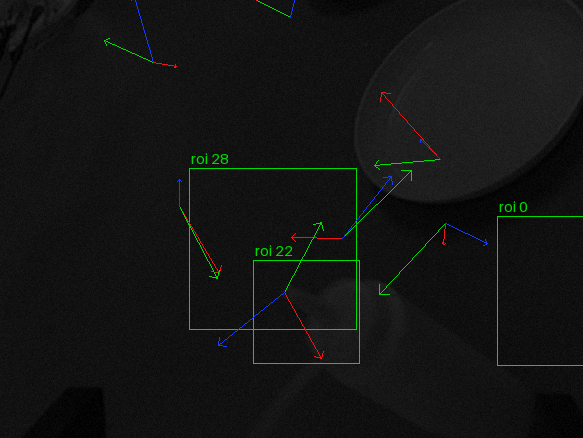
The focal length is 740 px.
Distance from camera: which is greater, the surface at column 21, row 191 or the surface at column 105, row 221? surface at column 21, row 191
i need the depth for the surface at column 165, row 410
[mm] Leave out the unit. 597
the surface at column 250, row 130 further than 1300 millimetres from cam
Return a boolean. False
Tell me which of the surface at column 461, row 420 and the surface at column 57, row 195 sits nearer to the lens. surface at column 461, row 420
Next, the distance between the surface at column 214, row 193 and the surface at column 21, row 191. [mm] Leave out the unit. 379
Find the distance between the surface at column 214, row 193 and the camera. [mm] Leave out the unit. 711
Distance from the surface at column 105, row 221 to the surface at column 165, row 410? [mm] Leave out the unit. 274
